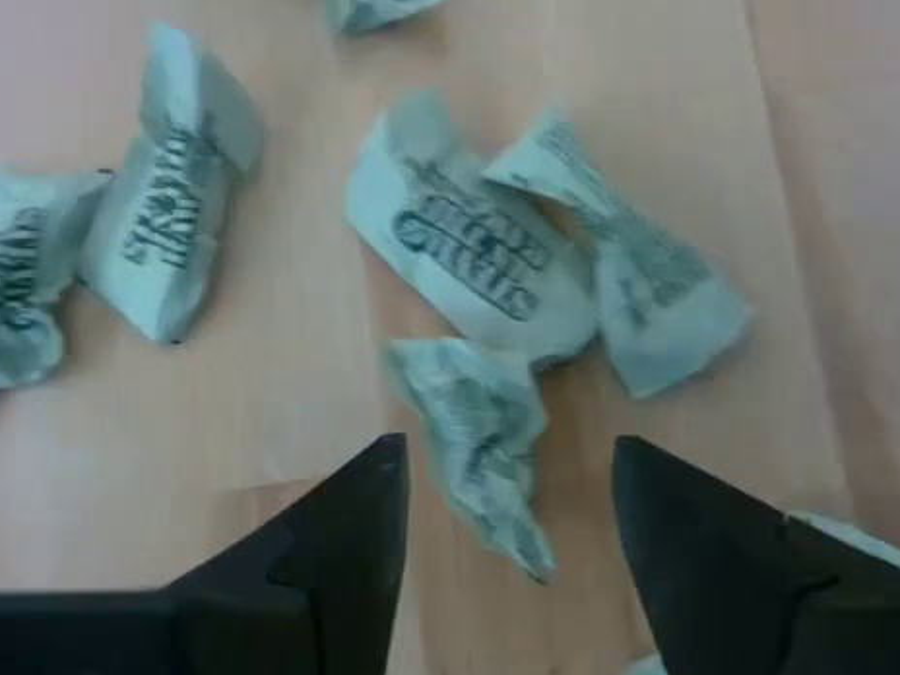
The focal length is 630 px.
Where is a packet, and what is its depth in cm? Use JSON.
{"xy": [150, 247], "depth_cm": 13.2}
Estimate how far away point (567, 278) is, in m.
0.120
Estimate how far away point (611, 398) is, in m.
0.125
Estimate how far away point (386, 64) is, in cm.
13.6
